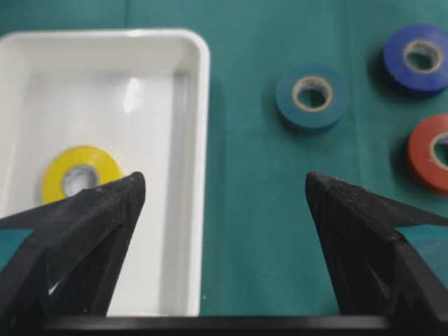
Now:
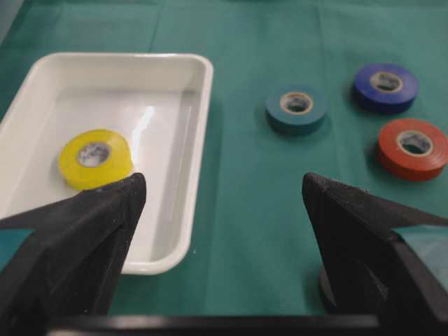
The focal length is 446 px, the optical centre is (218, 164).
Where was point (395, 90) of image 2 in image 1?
[433, 69]
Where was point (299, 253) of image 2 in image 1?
[315, 294]
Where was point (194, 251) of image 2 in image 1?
[204, 297]
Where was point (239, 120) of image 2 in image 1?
[244, 114]
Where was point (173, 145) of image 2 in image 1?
[169, 154]
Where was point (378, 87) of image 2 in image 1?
[412, 64]
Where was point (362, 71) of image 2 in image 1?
[395, 39]
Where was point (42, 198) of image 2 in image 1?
hidden
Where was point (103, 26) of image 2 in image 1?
out of view
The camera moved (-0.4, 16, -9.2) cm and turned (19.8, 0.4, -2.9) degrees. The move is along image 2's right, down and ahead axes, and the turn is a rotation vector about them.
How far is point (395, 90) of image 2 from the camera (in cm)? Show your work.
Match in image 1: (433, 69)
Lens distortion: small
Corrected for the turn = (433, 69) rotated by (-19.8, -0.4, 2.9) degrees = (428, 236)
Disparity in y = 236 - 90 = 146 px
Pixels from centre = 236 - 164 = 72 px
Depth = (focal length · move down - pixels from centre · move ahead) / disparity = (446 · 16 - 72 · (-9.2)) / 146 = (7136 - (-662.4)) / 146 = 7798.4 / 146 = 53.4 cm
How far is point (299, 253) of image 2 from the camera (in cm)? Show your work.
Match in image 1: (315, 294)
Lens distortion: small
Corrected for the turn = (315, 294) rotated by (-19.8, -0.4, 2.9) degrees = (317, 494)
Disparity in y = 494 - 253 = 241 px
Pixels from centre = 494 - 164 = 330 px
Depth = (focal length · move down - pixels from centre · move ahead) / disparity = (446 · 16 - 330 · (-9.2)) / 241 = (7136 - (-3036)) / 241 = 10172 / 241 = 42.2 cm
